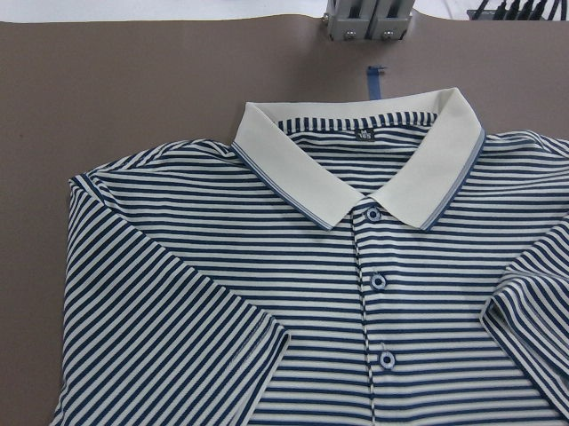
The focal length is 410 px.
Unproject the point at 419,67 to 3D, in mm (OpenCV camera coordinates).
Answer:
(117, -130, 361)

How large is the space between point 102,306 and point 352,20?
0.945 ft

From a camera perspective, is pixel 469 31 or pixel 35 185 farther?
pixel 469 31

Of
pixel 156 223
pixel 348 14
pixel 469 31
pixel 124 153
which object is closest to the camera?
pixel 156 223

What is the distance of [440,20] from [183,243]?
306mm

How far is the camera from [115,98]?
0.33 meters

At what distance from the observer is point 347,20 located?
0.34 meters

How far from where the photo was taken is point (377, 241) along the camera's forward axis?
0.29 meters

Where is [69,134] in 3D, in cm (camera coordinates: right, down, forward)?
(-16.5, -6.2, 31.6)

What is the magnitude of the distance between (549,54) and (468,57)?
0.08 metres

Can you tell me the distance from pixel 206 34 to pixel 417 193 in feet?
0.74

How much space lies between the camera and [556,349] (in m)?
0.27

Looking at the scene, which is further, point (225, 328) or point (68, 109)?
point (68, 109)

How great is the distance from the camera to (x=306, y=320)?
26.8 centimetres

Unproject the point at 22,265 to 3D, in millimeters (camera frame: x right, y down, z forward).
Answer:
(-176, 34, 277)

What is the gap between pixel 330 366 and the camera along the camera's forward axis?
0.848ft

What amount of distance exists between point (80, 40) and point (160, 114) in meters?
0.10

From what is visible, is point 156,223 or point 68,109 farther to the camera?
point 68,109

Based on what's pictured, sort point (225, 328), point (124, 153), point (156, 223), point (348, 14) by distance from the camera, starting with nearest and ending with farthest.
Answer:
1. point (225, 328)
2. point (156, 223)
3. point (124, 153)
4. point (348, 14)

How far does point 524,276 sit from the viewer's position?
279mm

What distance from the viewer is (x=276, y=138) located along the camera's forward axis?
310mm

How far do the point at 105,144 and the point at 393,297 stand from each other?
0.24 m

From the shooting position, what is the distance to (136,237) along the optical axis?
0.916 feet
